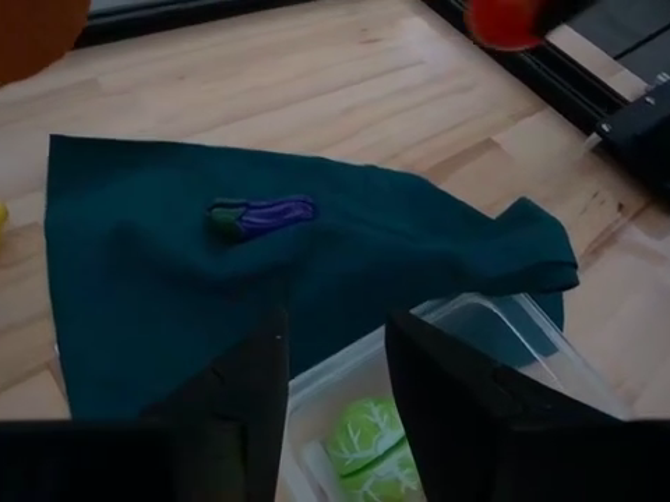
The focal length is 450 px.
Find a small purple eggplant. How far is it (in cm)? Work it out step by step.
Location: (264, 211)
Edges: (211, 221), (314, 216)
Apparent span = sqrt((314 - 211)^2 + (221 - 216)^2) = 103 px
True span ≈ 6.7 cm
Distance = focal length * true span / apparent span = 450 * 6.7 / 103 = 29.3 cm
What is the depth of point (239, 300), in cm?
27.6
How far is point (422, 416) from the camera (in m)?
0.084
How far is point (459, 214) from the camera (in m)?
0.368
